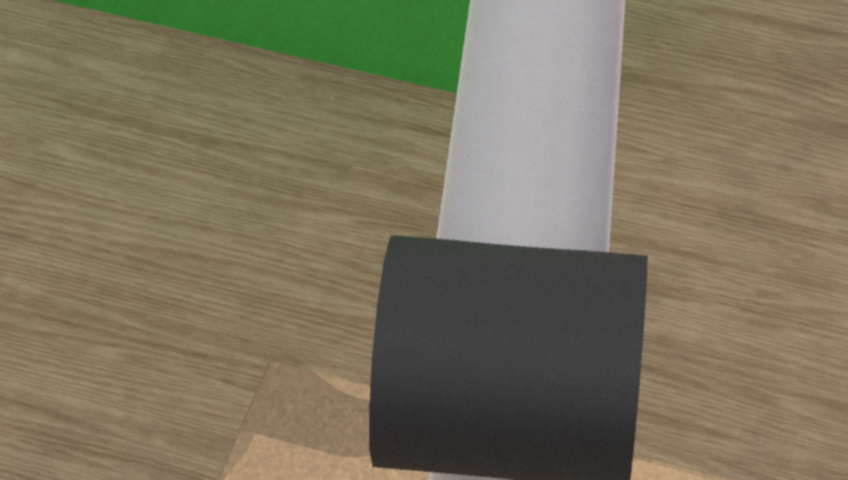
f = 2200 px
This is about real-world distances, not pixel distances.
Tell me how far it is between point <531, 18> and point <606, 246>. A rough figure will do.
Approximately 0.1 metres.
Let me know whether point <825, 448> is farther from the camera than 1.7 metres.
yes
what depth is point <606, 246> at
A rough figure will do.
The camera is 0.9 metres from point <606, 246>.
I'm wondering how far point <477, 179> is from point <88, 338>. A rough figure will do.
I'd say 1.4 metres.
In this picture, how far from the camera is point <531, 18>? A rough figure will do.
It's roughly 0.9 metres from the lens.
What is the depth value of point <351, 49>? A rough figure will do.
I'd estimate 2.4 metres.
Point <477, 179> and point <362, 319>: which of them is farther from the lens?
Point <362, 319>, by depth.
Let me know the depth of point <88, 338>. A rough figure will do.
It's roughly 2.2 metres from the lens.
